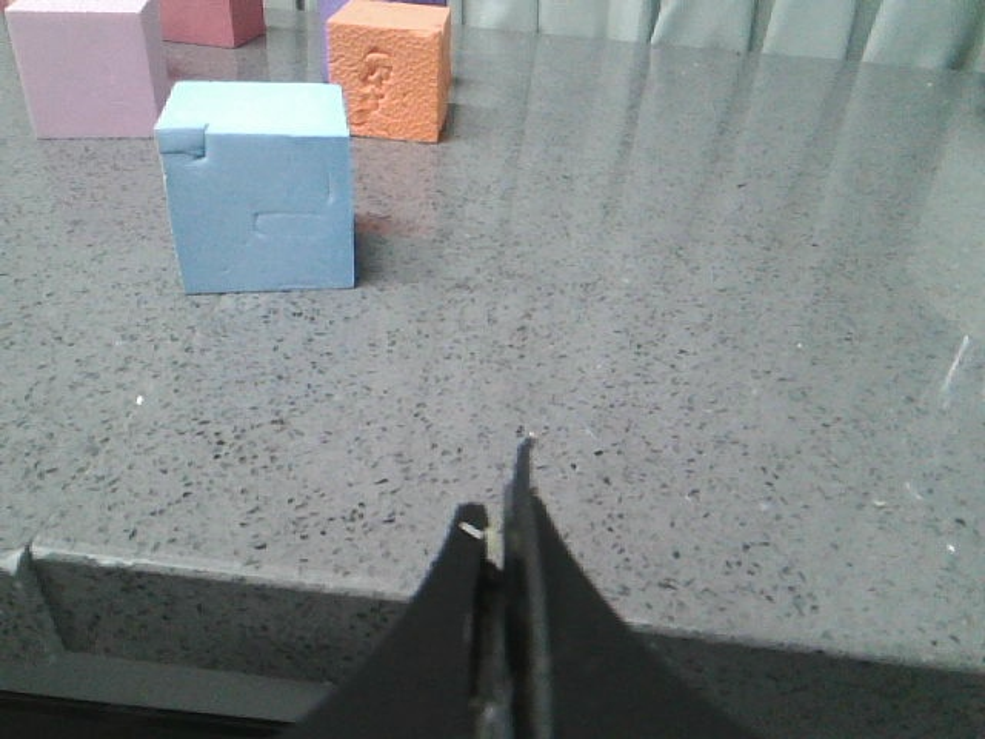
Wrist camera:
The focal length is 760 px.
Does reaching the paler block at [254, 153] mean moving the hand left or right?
Confirmed: left.
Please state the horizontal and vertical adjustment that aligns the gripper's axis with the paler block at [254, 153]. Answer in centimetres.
It's 8.1 cm left and 4.4 cm up in the gripper's frame.
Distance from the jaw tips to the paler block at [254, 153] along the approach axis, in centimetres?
Approx. 16.1 cm.
